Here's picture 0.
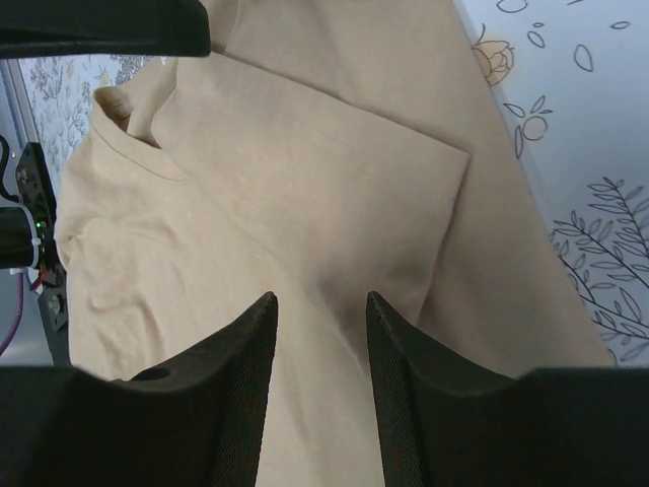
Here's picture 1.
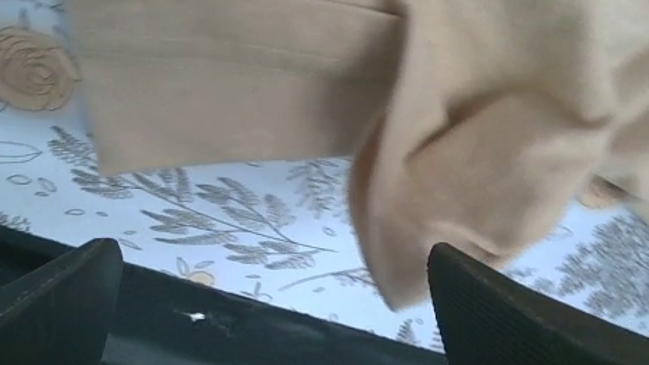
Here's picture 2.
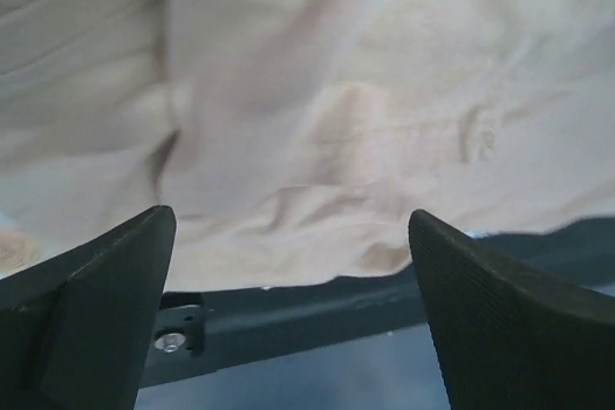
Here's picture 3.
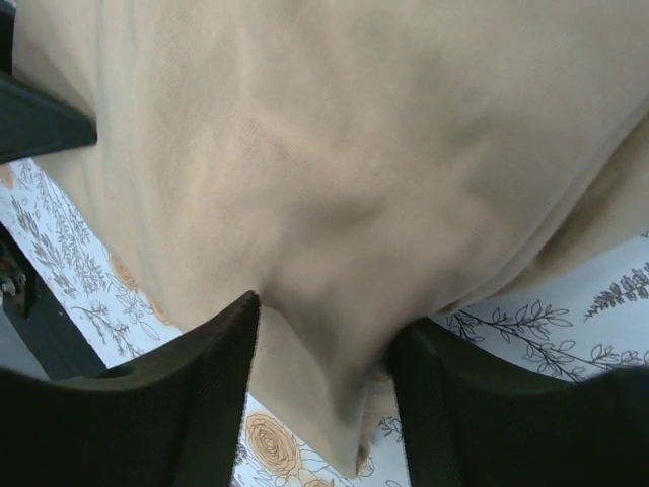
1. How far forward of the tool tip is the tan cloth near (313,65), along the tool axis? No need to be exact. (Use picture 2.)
7 cm
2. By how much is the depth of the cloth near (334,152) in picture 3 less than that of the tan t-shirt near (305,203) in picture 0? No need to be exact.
6 cm
